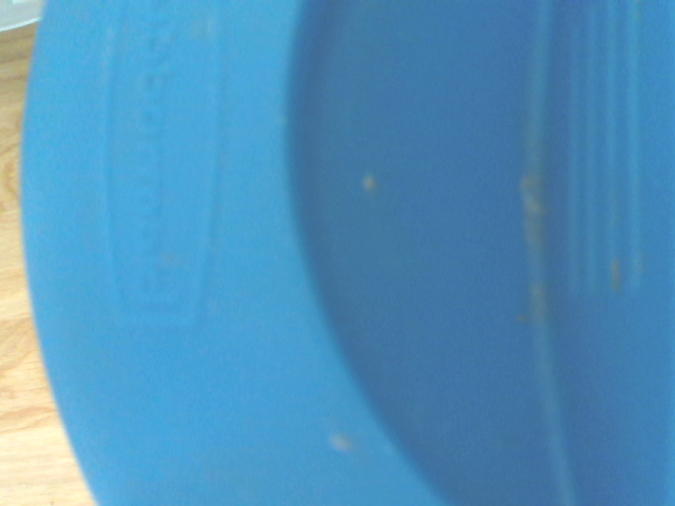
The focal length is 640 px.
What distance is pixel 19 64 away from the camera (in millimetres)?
304

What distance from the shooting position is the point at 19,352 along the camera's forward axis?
0.963 ft

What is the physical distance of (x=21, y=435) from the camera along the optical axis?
0.291 metres

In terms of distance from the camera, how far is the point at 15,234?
0.299 meters

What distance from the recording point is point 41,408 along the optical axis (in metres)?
0.291

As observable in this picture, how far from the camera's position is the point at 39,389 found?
29.2 centimetres

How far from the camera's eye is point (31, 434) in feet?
0.953

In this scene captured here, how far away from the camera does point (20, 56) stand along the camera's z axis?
305mm

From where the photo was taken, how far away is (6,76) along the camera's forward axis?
304mm
